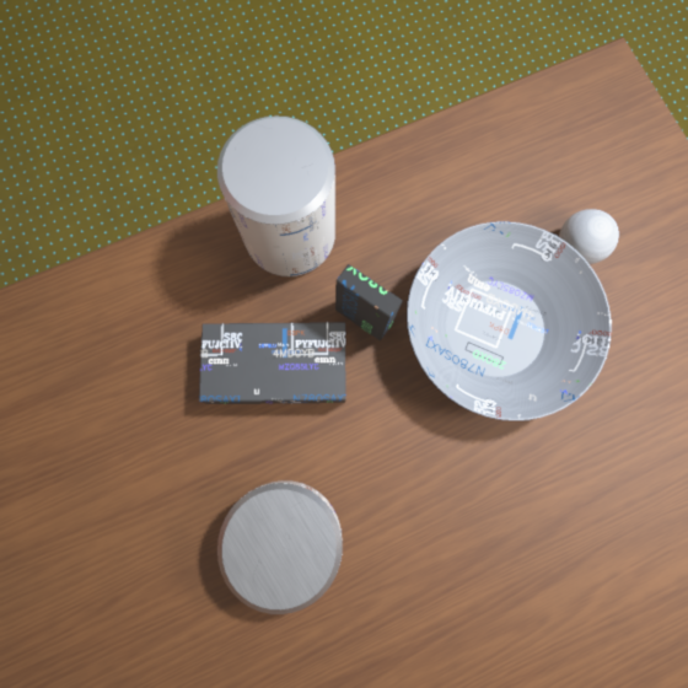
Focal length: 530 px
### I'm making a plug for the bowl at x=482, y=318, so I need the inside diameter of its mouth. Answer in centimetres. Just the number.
14.6

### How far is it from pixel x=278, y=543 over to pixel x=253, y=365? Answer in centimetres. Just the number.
12.5

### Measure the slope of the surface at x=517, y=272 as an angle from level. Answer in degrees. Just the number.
43

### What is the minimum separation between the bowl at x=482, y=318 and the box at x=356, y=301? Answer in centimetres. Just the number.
0.8

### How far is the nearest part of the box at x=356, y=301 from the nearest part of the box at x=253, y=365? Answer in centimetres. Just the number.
0.9

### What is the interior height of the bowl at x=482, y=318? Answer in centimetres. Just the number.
3.5

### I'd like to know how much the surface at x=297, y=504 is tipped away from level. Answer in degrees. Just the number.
0

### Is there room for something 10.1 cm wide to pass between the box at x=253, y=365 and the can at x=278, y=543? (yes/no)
No.

